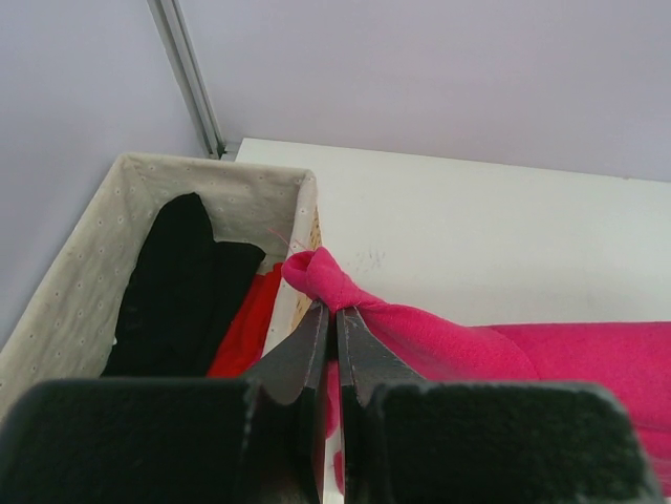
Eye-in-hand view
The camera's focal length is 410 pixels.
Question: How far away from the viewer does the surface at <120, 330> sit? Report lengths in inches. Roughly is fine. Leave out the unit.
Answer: 21

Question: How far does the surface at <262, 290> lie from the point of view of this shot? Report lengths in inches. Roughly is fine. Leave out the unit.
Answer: 21

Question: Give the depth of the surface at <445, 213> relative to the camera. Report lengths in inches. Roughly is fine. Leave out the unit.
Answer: 27

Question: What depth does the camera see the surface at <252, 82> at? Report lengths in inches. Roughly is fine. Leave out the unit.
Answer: 26

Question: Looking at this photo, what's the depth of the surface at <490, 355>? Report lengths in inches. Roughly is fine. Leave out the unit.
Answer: 6

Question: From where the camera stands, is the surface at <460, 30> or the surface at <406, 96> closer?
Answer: surface at <460, 30>

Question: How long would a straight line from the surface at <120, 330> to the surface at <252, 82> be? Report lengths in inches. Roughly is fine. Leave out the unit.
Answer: 17

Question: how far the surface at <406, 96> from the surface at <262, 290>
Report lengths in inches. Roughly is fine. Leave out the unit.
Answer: 15

